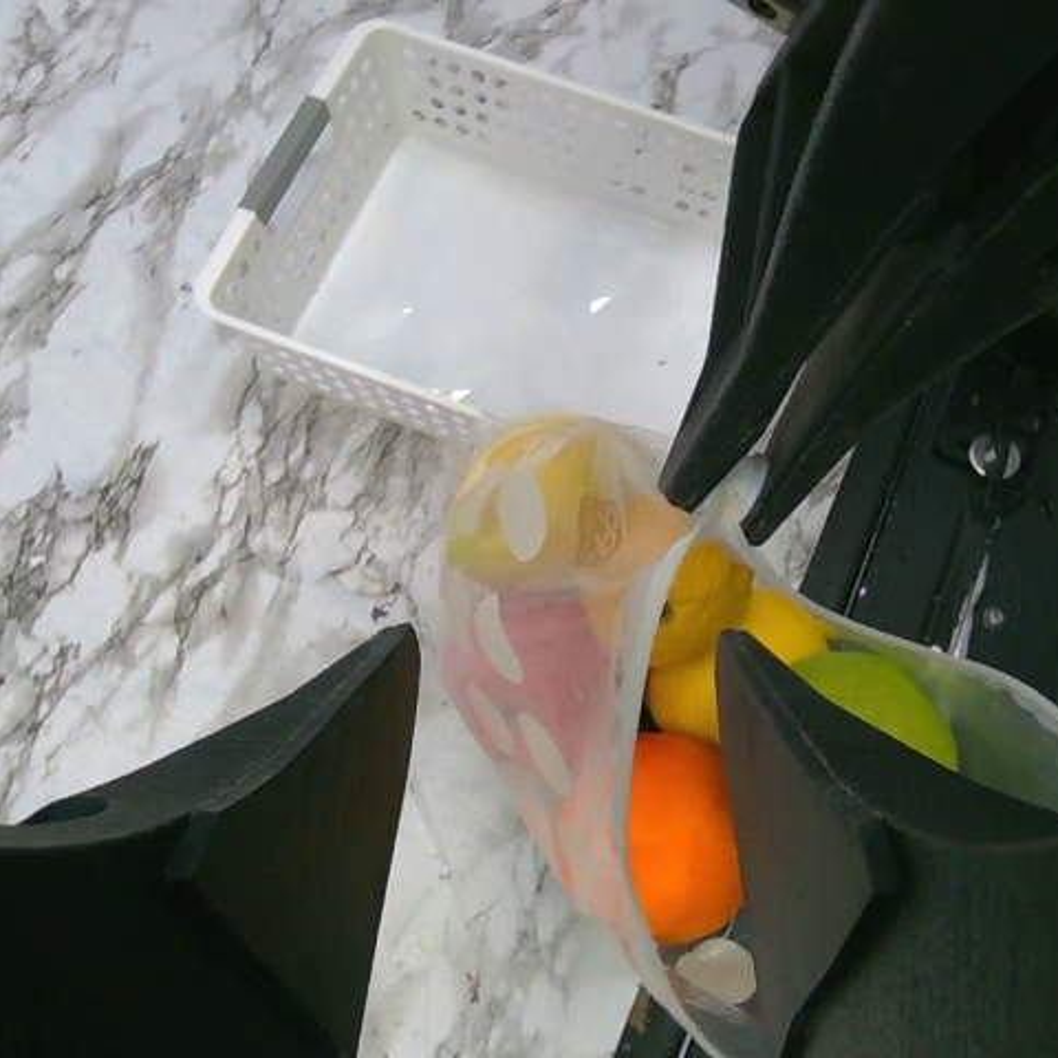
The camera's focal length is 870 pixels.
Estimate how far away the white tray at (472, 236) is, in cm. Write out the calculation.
True size ≈ 21.4 cm
Edge pixels: (415, 426), (535, 73)
Apparent size = √((535 − 415)² + (426 − 73)²) = 373 px
Depth = focal length × true size ÷ apparent size = 870 × 21.4 ÷ 373 = 49.9 cm
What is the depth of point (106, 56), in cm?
58.4
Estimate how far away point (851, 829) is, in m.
0.069
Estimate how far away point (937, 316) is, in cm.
12.5
